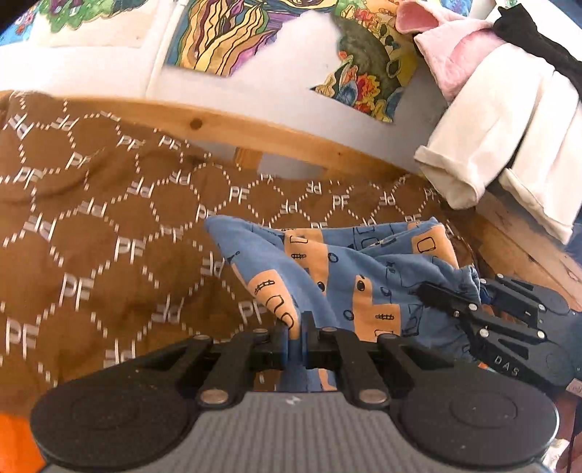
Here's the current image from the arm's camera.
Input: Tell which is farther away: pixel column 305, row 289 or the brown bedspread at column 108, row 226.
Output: brown bedspread at column 108, row 226
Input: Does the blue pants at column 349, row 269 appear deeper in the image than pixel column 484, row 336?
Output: yes
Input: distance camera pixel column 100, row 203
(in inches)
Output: 9.5
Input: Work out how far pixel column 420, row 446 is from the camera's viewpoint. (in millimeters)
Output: 40
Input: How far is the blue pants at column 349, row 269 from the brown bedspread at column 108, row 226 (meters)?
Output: 0.241
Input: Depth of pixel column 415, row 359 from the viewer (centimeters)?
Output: 7.9
